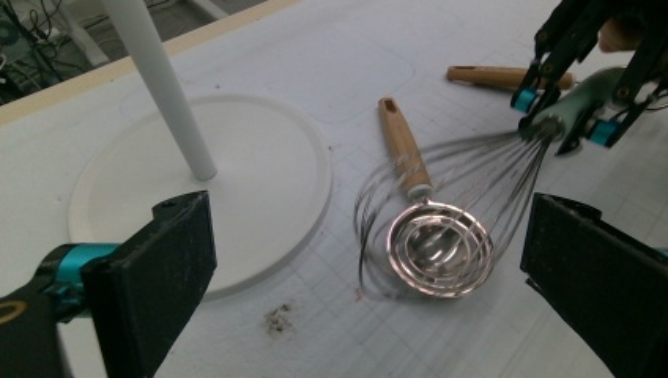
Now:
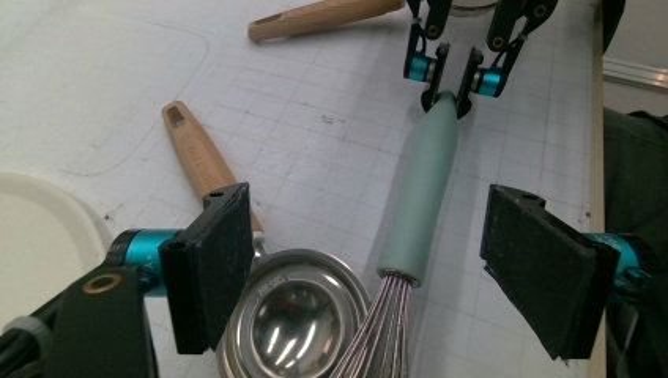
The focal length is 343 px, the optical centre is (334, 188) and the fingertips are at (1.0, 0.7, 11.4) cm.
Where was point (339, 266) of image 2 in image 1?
[479, 227]
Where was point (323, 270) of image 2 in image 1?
[467, 227]
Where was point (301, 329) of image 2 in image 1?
[447, 247]
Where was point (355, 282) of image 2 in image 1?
[487, 242]
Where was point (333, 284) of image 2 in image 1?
[472, 236]
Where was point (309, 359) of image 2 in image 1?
[453, 263]
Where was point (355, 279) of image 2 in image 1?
[488, 238]
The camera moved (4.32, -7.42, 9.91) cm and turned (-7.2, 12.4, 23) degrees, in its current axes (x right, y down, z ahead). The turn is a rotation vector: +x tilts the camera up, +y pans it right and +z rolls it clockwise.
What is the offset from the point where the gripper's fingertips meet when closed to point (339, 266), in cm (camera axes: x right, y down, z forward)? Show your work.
Same point in image 1: (479, 227)
Lens distortion: small
Without the rotation = (479, 227) rotated by (7.2, -12.4, -23) degrees = (395, 142)
Disparity in y = 142 - 266 = -124 px
Pixels from centre = 142 - 188 = -46 px
Depth = (focal length · move down - pixels from centre · move ahead) / disparity = (343 · (-7.42) - (-46) · 9.91) / (-124) = (-2545.06 - (-455.86)) / (-124) = -2089.2 / (-124) = 16.8 cm
Right of the camera = (x - centre x) · depth / focal length = (339 - 334) · 16.8 / 343 = 0.2 cm
Down from the camera = (y - centre y) · depth / focal length = (266 - 188) · 16.8 / 343 = 3.8 cm
Offset = (right, down, depth) - fingertips = (0.2, 3.8, 16.8) - (1.0, 0.7, 11.4) = (-0.8, 3.1, 5.4) cm
Would closing now pinch that exact spot? no
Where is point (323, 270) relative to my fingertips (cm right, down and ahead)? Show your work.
Same point in image 1: (467, 227)
Lens distortion: small
Without the rotation = (467, 227) rotated by (7.2, -12.4, -23) degrees = (385, 146)
Disparity in y = 146 - 270 = -124 px
Pixels from centre = 146 - 188 = -42 px
Depth = (focal length · move down - pixels from centre · move ahead) / disparity = (343 · (-7.42) - (-42) · 9.91) / (-124) = (-2545.06 - (-416.22)) / (-124) = -2128.84 / (-124) = 17.2 cm
Right of the camera = (x - centre x) · depth / focal length = (323 - 334) · 17.2 / 343 = -0.6 cm
Down from the camera = (y - centre y) · depth / focal length = (270 - 188) · 17.2 / 343 = 4.1 cm
Offset = (right, down, depth) - fingertips = (-0.6, 4.1, 17.2) - (1.0, 0.7, 11.4) = (-1.6, 3.4, 5.8) cm
Would closing now pinch that exact spot? no
